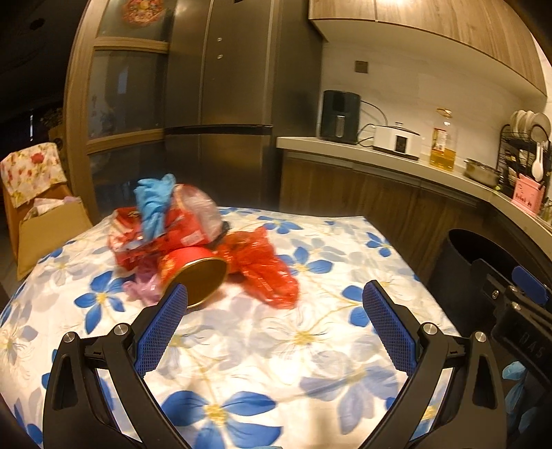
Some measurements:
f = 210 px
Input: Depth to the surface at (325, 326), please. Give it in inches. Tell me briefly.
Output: 8.6 inches.
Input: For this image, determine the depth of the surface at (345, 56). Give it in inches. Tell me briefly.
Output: 40.2 inches.
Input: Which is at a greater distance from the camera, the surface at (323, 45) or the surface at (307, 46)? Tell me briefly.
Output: The surface at (323, 45), I'd say.
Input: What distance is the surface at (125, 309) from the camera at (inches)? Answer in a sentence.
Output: That's 7.7 inches.
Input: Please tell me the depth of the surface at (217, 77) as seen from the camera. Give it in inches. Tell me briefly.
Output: Roughly 30.4 inches.
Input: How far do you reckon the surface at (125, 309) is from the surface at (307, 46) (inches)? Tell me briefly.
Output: Roughly 52.6 inches in a straight line.
